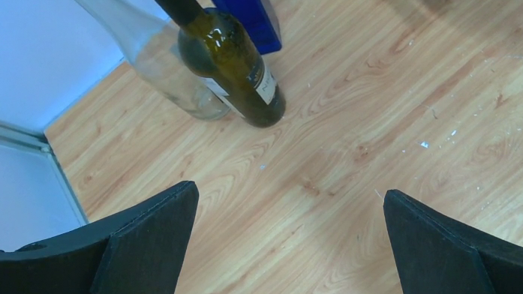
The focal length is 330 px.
Best lateral move for the gripper to clear the bottle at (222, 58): right.
To avoid the label, the gripper should sidestep right.
